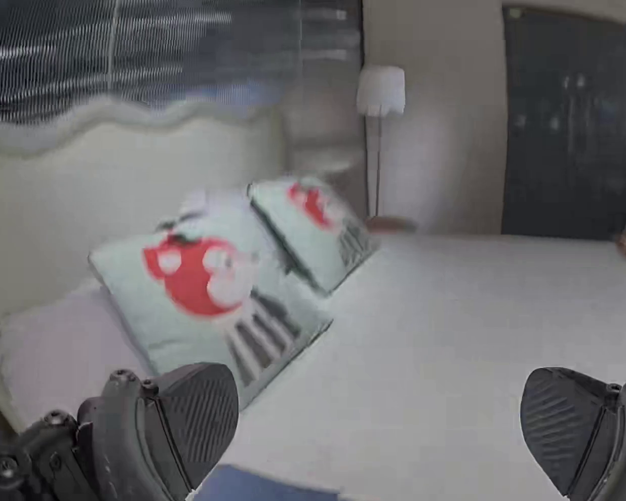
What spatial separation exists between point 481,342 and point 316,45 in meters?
2.03

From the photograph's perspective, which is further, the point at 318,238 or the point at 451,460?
the point at 318,238

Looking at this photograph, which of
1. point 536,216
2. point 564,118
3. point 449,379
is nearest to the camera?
point 449,379

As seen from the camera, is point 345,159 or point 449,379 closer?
point 449,379

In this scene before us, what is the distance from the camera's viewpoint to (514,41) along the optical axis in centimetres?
168.3

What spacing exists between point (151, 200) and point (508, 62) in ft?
9.45

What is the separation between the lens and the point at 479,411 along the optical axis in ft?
1.28

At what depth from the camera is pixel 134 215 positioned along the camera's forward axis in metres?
0.76

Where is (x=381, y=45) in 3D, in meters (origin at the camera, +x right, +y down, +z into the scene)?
(0.572, -2.018, 2.308)

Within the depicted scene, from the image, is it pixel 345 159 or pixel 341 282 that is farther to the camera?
pixel 345 159

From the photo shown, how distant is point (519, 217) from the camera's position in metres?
2.29

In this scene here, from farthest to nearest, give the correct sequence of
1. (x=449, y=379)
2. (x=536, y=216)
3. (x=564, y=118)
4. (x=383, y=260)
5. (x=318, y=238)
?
(x=536, y=216) > (x=564, y=118) > (x=383, y=260) > (x=318, y=238) > (x=449, y=379)

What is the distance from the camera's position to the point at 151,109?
2.598 ft

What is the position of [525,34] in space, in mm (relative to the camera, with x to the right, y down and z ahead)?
(1811, -2001, 1596)

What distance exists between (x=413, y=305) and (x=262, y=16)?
153.0 centimetres

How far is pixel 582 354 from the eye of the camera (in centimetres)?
40.3

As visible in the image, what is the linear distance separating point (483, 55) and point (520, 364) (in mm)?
2711

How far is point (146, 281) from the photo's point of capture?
492 millimetres

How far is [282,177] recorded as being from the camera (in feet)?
4.65

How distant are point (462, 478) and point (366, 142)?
283.1cm

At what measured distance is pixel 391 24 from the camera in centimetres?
217.6

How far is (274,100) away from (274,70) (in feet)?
0.56

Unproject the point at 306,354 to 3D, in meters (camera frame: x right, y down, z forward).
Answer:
(-0.022, 0.232, 0.627)
